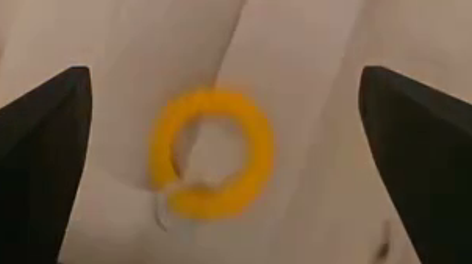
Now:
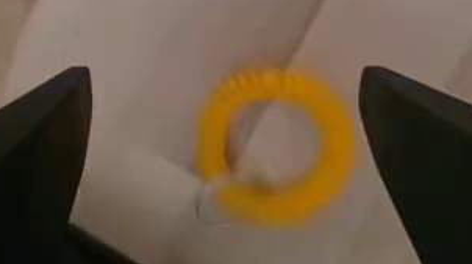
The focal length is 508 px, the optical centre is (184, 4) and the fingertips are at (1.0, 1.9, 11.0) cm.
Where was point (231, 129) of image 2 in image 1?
[175, 142]
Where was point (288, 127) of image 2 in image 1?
[220, 135]
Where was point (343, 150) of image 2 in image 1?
[264, 148]
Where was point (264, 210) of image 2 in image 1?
[211, 205]
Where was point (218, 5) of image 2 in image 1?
[153, 45]
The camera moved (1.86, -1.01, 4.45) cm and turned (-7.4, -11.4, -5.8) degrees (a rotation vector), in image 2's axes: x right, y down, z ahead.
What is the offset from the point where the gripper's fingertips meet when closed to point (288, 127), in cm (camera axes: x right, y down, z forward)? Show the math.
In image 1: (220, 135)
Lens distortion: small
With the camera's turn undone = (220, 135) rotated by (7.4, 11.4, 5.8) degrees = (312, 78)
Parallax in y = 78 - 127 = -49 px
Pixels from centre = 78 - 4 = 74 px
Depth = (focal length * move down - pixels from centre * move ahead) / parallax = (508 * (-1.01) - 74 * 4.45) / (-49) = (-513.08 - 329.3) / (-49) = -842.38 / (-49) = 17.2 cm
Right of the camera = (x - centre x) * depth / focal length = (288 - 184) * 17.2 / 508 = 3.5 cm
Down from the camera = (y - centre y) * depth / focal length = (127 - 4) * 17.2 / 508 = 4.2 cm
Offset = (right, down, depth) - fingertips = (3.5, 4.2, 17.2) - (1.0, 1.9, 11.0) = (2.5, 2.3, 6.2) cm
Would closing now pinch that exact spot? no
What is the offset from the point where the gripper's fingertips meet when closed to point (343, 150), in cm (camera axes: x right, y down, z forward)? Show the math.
In image 1: (264, 148)
Lens distortion: small
With the camera's turn undone = (264, 148) rotated by (7.4, 11.4, 5.8) degrees = (356, 97)
Parallax in y = 97 - 150 = -53 px
Pixels from centre = 97 - 4 = 93 px
Depth = (focal length * move down - pixels from centre * move ahead) / parallax = (508 * (-1.01) - 93 * 4.45) / (-53) = (-513.08 - 413.85) / (-53) = -926.93 / (-53) = 17.5 cm
Right of the camera = (x - centre x) * depth / focal length = (343 - 184) * 17.5 / 508 = 5.5 cm
Down from the camera = (y - centre y) * depth / focal length = (150 - 4) * 17.5 / 508 = 5.0 cm
Offset = (right, down, depth) - fingertips = (5.5, 5.0, 17.5) - (1.0, 1.9, 11.0) = (4.5, 3.1, 6.5) cm
Would closing now pinch that exact spot? no
